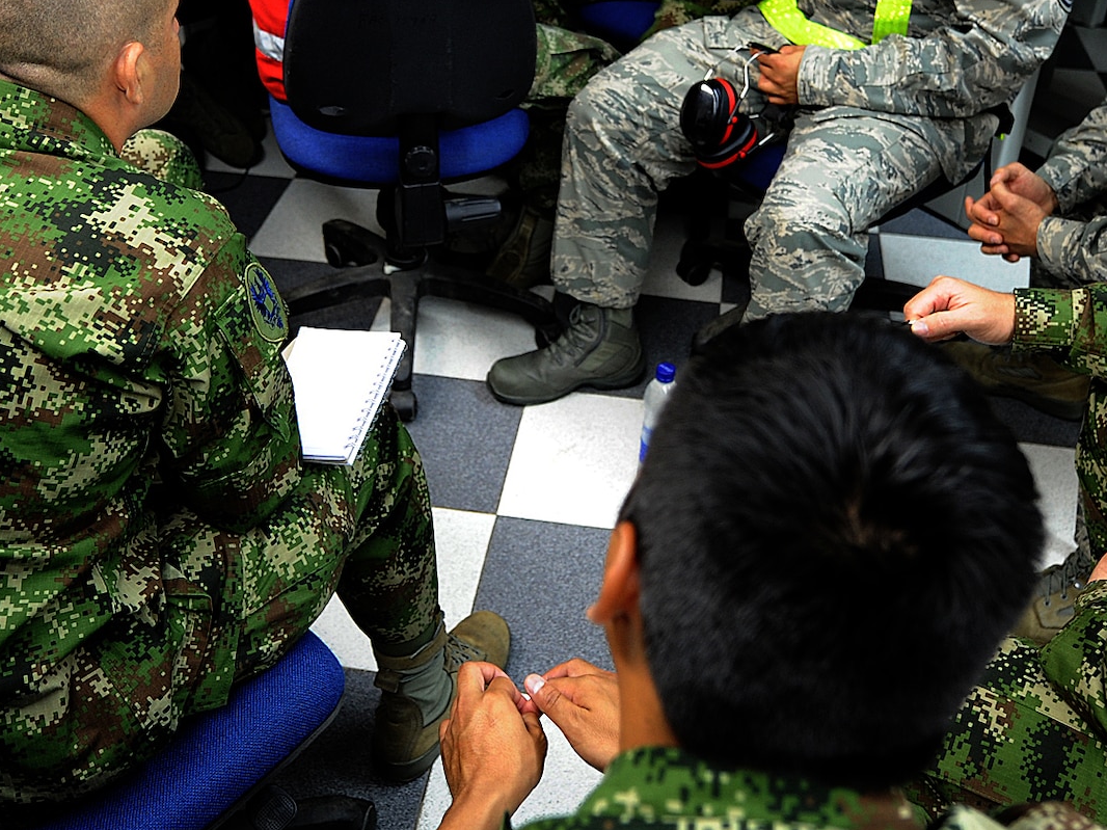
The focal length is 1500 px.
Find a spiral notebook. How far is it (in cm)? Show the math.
Position in the image: (339, 387)
Opposite edges: (320, 462), (353, 331)
Size in the image = √((353 - 320)² + (462 - 331)²) = 135 px
Physical size ≈ 16.0 cm
Distance = focal length × physical size / size in the image = 1500 × 16.0 / 135 = 177.8 cm
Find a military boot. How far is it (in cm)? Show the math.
Position in the image: (428, 693)
Opposite edges: (374, 770), (486, 610)
Size in the image = √((486 - 374)² + (770 - 610)²) = 195 px
Physical size ≈ 25.8 cm
Distance = focal length × physical size / size in the image = 1500 × 25.8 / 195 = 198.5 cm
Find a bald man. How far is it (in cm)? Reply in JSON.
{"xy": [56, 410], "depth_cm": 135.6}
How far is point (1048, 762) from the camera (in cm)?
142.4
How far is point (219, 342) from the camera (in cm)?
144.1
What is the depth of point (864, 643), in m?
0.972
